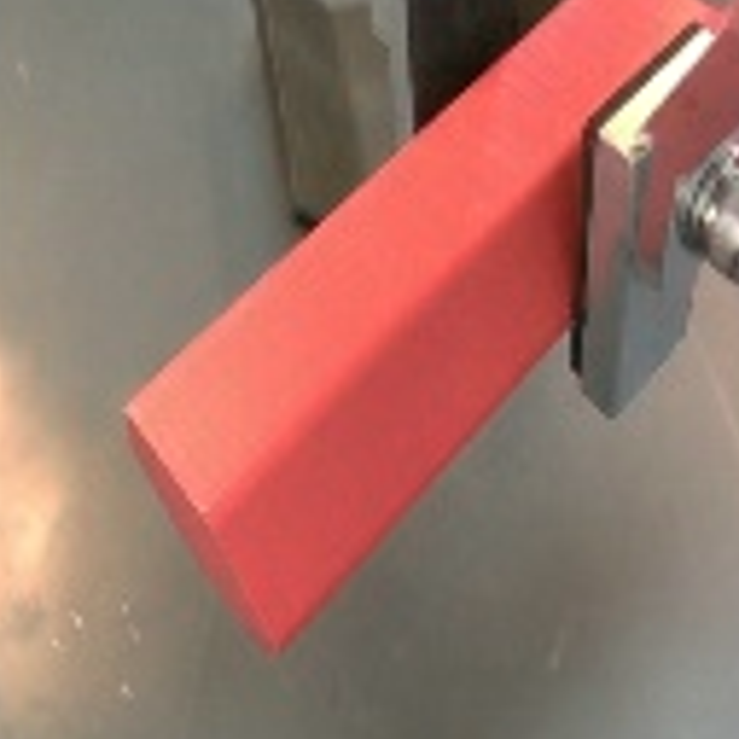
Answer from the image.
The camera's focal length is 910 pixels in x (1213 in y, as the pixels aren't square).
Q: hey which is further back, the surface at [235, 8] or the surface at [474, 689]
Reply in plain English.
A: Of the two, the surface at [235, 8] and the surface at [474, 689], the farther is the surface at [235, 8].
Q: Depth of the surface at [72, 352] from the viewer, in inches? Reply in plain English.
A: From where the picture was taken, the surface at [72, 352] is about 12.8 inches away.
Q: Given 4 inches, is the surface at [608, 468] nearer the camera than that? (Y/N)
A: N
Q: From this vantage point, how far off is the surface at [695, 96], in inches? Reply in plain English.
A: The camera is separated from the surface at [695, 96] by 4.2 inches.
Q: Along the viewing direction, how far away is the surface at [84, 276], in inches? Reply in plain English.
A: The z-distance from the camera to the surface at [84, 276] is 13.5 inches.
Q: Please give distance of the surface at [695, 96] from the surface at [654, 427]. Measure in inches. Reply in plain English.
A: The distance from the surface at [695, 96] to the surface at [654, 427] is 7.5 inches.
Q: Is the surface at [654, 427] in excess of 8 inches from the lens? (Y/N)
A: Y
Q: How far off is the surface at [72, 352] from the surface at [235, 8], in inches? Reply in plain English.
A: As the crow flies, the surface at [235, 8] to the surface at [72, 352] is 5.9 inches.
